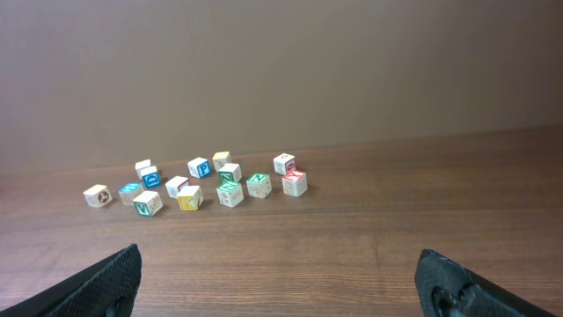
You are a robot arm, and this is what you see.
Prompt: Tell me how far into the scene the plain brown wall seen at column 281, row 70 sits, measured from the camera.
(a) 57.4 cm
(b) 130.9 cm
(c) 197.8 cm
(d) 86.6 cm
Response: a

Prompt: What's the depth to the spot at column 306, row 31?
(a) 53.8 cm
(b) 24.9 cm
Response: a

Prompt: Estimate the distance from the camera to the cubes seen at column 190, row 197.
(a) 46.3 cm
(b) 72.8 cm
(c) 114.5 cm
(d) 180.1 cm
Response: a

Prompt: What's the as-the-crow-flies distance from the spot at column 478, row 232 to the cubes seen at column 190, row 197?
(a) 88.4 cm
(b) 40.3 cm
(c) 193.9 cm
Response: b

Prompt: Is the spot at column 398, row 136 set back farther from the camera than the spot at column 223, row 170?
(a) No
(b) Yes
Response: b

